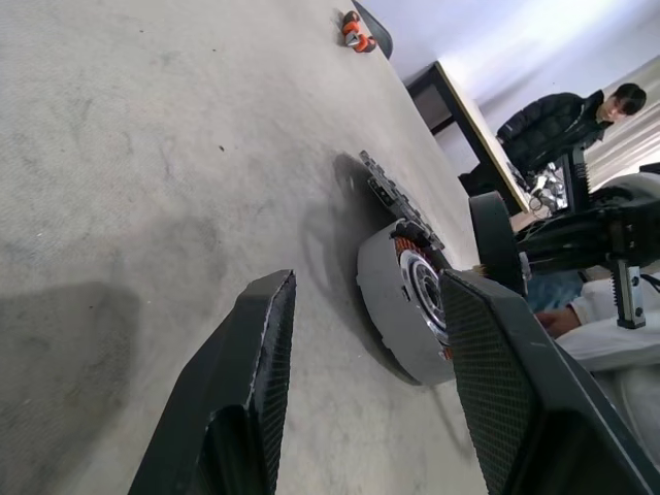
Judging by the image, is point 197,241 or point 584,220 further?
point 584,220

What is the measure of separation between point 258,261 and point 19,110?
0.282ft

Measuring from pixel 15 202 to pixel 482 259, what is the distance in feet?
0.657

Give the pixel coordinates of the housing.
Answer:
(397,309)

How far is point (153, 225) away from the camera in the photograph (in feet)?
0.410

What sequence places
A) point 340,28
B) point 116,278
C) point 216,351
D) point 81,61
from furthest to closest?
1. point 340,28
2. point 81,61
3. point 116,278
4. point 216,351

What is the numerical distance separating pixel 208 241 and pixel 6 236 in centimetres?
5.9

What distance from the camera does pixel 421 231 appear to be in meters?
0.242

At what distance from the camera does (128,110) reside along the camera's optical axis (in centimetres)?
13.9

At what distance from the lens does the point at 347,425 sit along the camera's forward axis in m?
0.151

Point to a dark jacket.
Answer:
[562,118]

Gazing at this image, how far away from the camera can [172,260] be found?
0.124 m

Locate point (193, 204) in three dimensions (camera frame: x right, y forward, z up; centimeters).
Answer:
(-4.8, 14.3, 1.5)

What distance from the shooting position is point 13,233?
0.092 m

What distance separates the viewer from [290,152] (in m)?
0.223

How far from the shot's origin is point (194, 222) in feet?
0.458

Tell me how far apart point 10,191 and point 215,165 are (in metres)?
0.077

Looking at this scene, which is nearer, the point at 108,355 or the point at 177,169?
the point at 108,355

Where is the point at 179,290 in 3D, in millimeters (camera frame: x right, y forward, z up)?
(-45, 121, -13)
